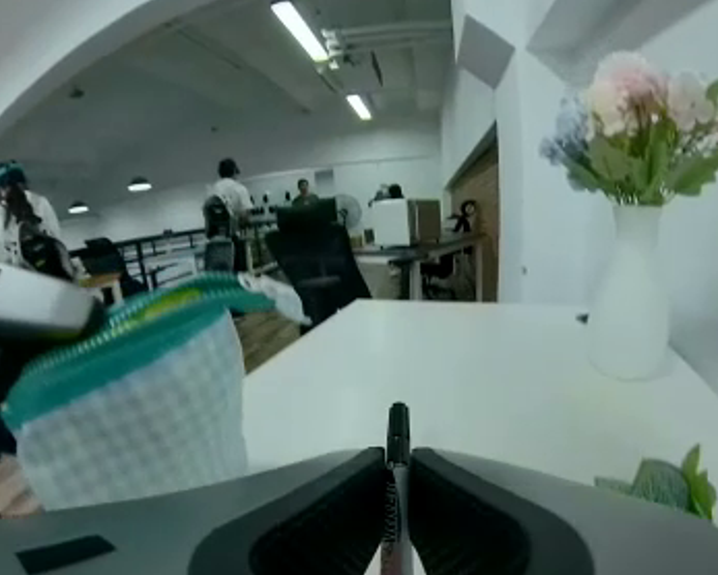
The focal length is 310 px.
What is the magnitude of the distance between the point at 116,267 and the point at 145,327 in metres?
3.314

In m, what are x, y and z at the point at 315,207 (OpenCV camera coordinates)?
(-0.248, -0.446, 1.732)

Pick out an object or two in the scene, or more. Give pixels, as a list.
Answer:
- slim black pen (392, 553)

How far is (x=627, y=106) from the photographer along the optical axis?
0.623ft

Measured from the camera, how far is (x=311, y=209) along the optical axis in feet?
5.639

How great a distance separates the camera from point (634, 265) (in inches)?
10.37

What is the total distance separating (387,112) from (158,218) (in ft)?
13.294

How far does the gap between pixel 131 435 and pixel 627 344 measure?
43.9cm

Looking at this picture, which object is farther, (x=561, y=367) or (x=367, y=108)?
(x=367, y=108)

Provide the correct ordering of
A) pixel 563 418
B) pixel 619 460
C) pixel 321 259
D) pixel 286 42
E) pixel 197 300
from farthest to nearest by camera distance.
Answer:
pixel 286 42 > pixel 321 259 > pixel 563 418 > pixel 619 460 > pixel 197 300

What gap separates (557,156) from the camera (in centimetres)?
28.7

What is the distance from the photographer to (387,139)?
4.620 meters

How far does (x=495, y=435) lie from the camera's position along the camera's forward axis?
25.3 cm

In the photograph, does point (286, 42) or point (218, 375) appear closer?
point (218, 375)

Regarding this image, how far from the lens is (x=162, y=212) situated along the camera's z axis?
4752 millimetres

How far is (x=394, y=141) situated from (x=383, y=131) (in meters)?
0.234

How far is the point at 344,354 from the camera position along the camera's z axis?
1.541ft

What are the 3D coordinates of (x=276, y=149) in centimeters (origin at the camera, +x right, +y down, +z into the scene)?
(-138.8, -224.3, 488.5)
